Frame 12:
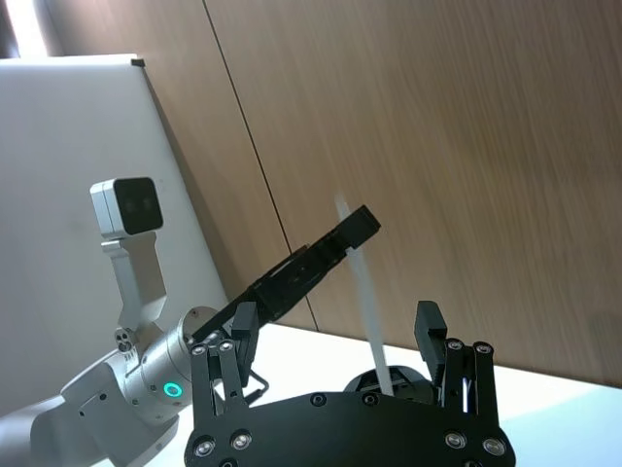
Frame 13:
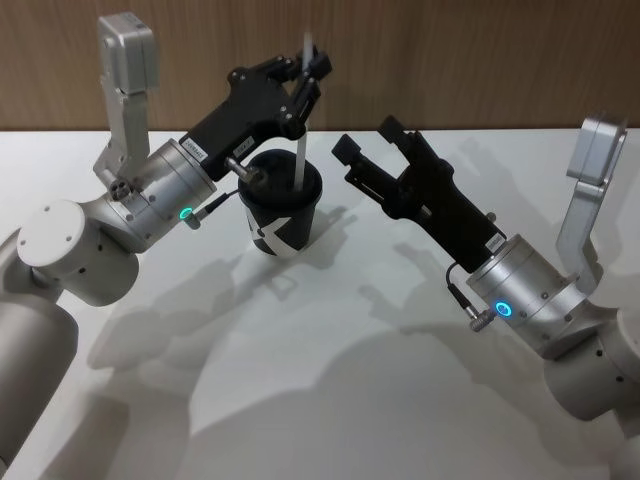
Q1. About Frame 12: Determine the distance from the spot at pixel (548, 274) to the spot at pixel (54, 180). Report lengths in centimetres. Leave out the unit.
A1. 76.1

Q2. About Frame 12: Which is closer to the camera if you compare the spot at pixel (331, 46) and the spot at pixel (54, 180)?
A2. spot at pixel (331, 46)

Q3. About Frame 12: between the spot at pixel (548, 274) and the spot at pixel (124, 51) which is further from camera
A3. spot at pixel (124, 51)

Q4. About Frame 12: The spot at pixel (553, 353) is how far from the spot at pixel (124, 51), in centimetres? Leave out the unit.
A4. 90.7

